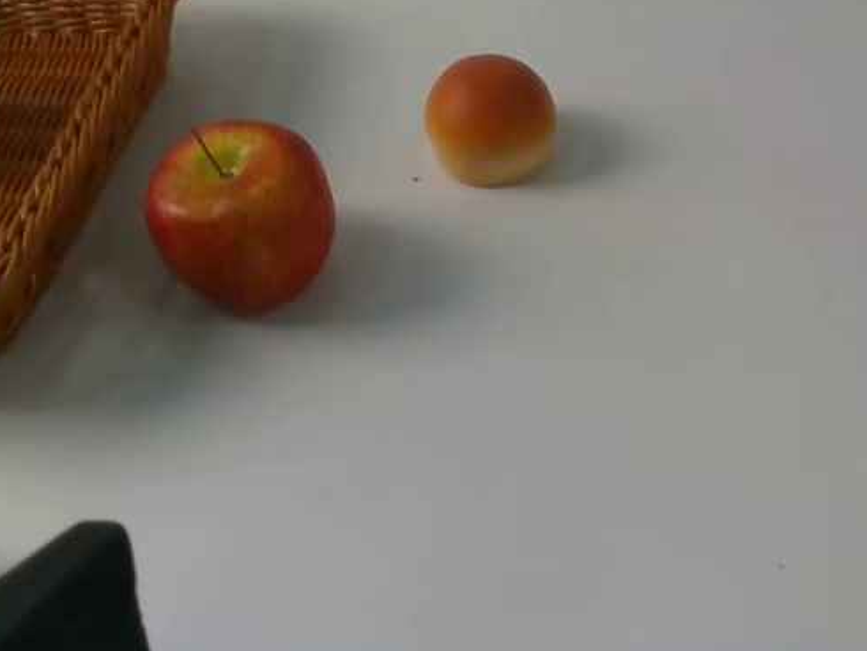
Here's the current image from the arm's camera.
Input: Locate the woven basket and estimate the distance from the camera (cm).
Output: (59, 98), 58.7 cm
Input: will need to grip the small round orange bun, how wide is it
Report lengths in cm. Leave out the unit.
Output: 6.6
